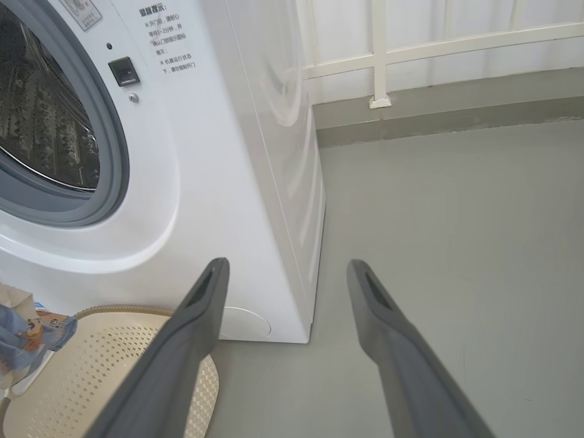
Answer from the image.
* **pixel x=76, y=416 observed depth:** 464 millimetres.
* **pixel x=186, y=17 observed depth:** 207 millimetres.
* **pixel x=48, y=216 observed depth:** 395 millimetres.
